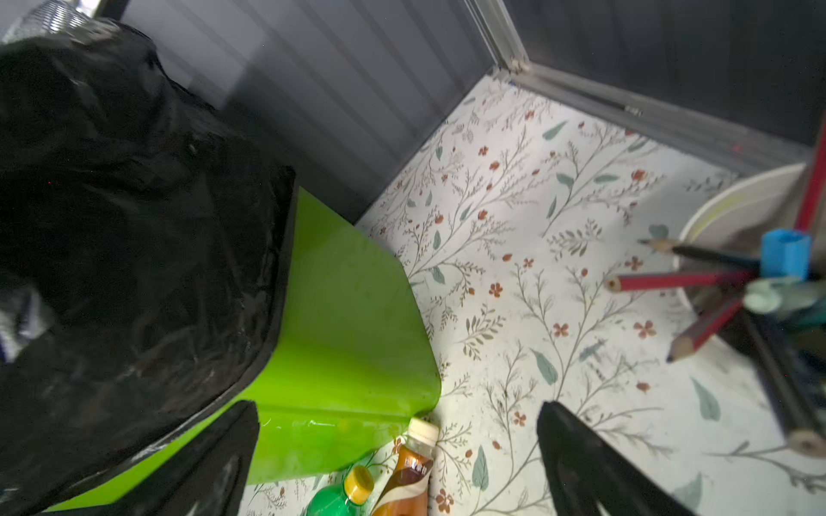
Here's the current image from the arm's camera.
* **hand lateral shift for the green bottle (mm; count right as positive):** -62
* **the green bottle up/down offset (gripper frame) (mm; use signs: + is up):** -283
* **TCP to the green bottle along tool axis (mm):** 109
